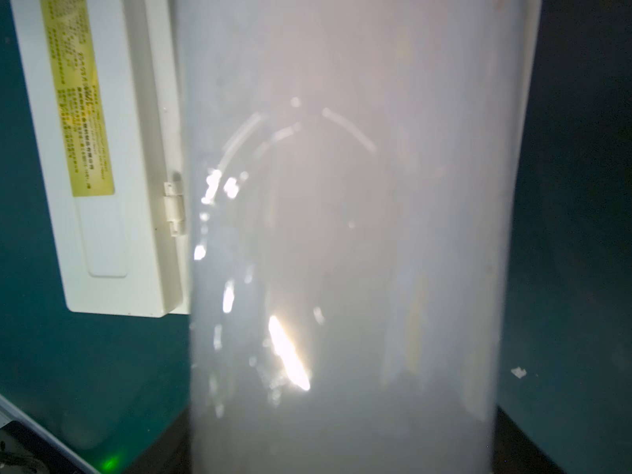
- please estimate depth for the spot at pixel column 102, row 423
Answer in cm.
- The camera is 24.0 centimetres from the spot at pixel column 102, row 423.
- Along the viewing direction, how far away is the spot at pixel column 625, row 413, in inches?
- The depth is 5.0 inches.
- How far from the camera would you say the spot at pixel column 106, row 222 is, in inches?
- Looks like 6.1 inches.
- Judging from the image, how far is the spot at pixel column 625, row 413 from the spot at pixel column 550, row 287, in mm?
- Roughly 71 millimetres.
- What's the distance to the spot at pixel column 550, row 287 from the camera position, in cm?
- 12.8 centimetres.
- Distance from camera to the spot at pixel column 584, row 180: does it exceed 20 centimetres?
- No.
